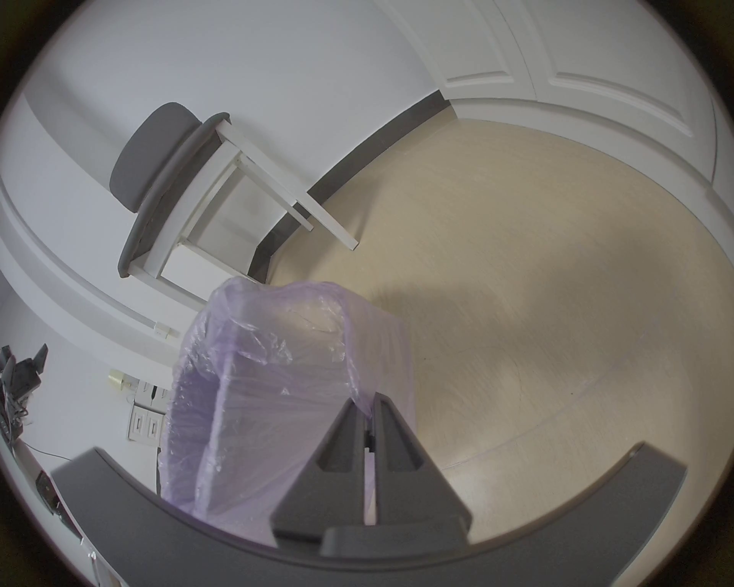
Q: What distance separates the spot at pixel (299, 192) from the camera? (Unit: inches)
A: Roughly 15.3 inches from the viewpoint.
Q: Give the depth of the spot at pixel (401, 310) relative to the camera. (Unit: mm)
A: Roughly 333 millimeters from the viewpoint.
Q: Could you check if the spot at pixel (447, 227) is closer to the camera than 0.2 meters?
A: no
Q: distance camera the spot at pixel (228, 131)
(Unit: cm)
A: 25.8 centimeters.
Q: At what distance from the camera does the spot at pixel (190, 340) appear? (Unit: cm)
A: Close to 17.4 centimeters.
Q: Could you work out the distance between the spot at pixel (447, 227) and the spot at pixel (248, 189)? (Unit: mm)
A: That's roughly 855 millimeters.
